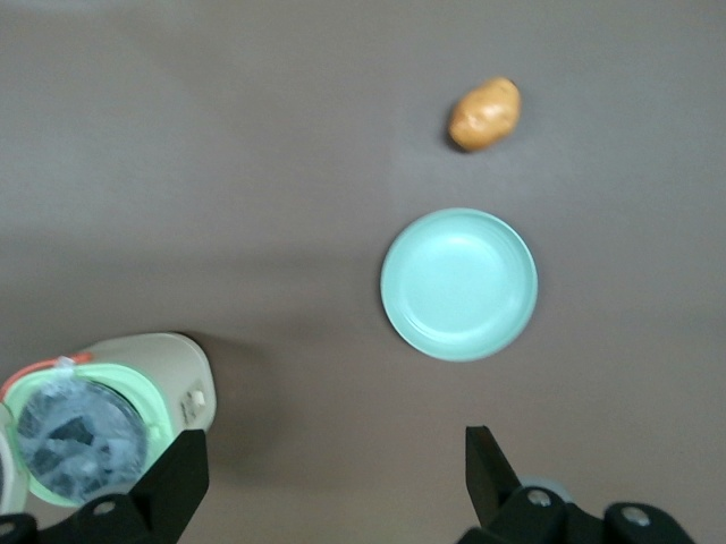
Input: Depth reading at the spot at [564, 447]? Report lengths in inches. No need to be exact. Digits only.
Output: 24
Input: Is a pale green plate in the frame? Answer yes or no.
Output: Yes.
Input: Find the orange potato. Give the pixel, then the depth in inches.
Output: [484, 115], 20in
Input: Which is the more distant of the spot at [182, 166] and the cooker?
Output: spot at [182, 166]
